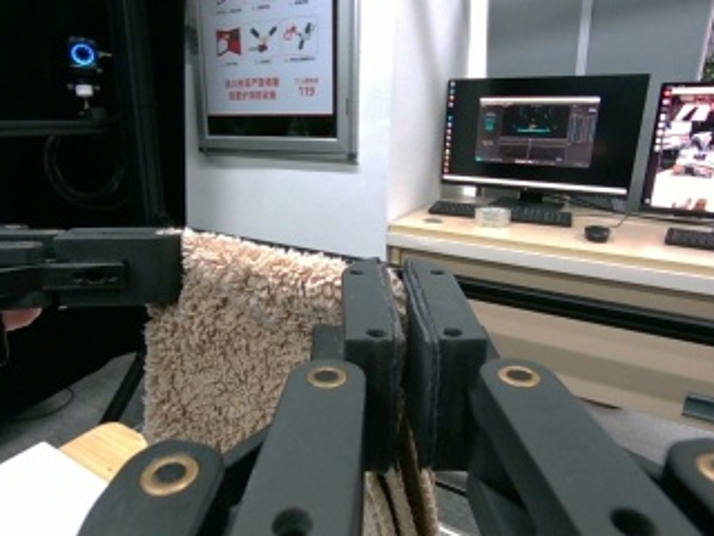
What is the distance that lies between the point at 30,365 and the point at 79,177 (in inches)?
27.47

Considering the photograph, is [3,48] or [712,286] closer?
[712,286]

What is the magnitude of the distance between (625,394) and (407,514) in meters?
1.41

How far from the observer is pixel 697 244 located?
1.23 meters

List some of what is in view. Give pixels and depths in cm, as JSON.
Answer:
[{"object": "cloth", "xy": [233, 336], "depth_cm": 16.5}]

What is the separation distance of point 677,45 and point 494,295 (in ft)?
3.77

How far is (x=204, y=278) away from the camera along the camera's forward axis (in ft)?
0.55

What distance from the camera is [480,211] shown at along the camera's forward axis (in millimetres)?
1439

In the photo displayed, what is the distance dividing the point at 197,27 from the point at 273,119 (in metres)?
0.42

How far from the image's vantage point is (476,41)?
71.40 inches

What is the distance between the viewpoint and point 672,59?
152.8 cm

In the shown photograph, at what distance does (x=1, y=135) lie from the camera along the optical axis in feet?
3.93

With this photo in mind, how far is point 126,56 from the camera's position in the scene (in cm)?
134.5

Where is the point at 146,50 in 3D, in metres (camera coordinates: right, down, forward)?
(-0.601, -0.620, 1.362)

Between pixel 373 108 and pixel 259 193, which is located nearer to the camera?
pixel 373 108

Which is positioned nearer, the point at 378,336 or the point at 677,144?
the point at 378,336

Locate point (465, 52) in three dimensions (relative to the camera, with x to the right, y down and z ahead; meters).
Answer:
(0.400, -0.799, 1.797)

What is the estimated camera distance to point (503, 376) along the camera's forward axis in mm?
71
